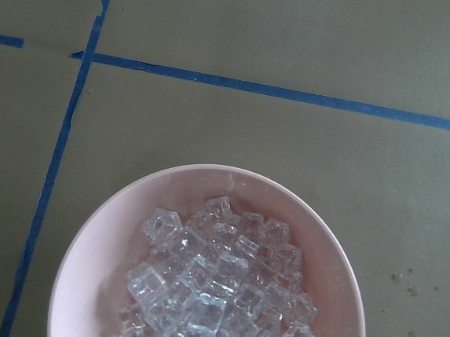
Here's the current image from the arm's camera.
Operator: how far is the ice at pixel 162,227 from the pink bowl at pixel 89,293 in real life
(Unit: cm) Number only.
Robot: 7.3
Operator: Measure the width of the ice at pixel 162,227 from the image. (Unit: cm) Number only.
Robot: 2.5
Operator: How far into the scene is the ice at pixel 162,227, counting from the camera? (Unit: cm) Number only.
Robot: 30.2
